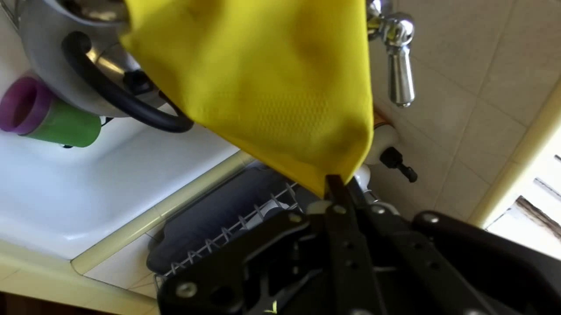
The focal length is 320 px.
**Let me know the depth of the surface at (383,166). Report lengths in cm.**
57.0 cm

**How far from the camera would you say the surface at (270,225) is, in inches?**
4.5 in

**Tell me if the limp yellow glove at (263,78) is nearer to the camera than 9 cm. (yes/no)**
no

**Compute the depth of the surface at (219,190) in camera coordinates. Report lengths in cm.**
50.8 cm

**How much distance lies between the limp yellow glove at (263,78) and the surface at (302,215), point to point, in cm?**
7.3 cm

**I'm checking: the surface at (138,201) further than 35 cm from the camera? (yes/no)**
yes

